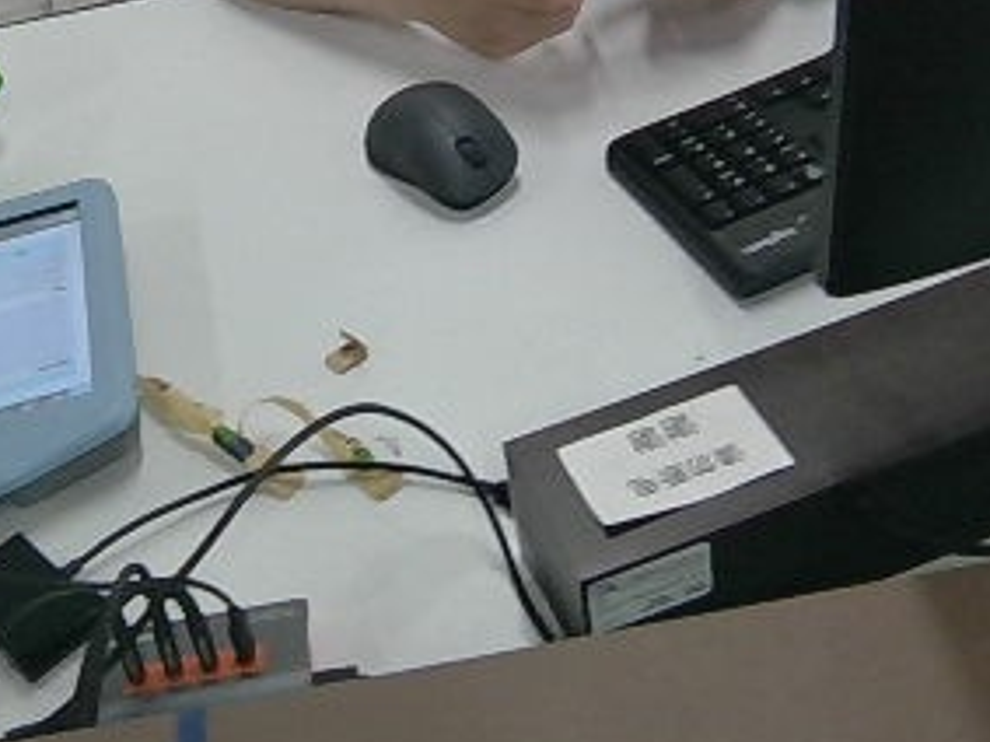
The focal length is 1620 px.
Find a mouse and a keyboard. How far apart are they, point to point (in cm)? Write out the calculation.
Mouse: pixel (435, 138), depth ≈ 90.7 cm
Keyboard: pixel (732, 173), depth ≈ 85.3 cm
Difference in the image plane ≈ 15.5 cm
Depth difference = 90.7 - 85.3 = 5.4 cm
Straight-line distance = √(difference in the image plane² + depth difference²) = √(15.5² + 5.4²) = 16.4 cm
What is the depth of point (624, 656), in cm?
52.7
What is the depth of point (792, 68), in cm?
94.8
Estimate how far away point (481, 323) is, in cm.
82.4
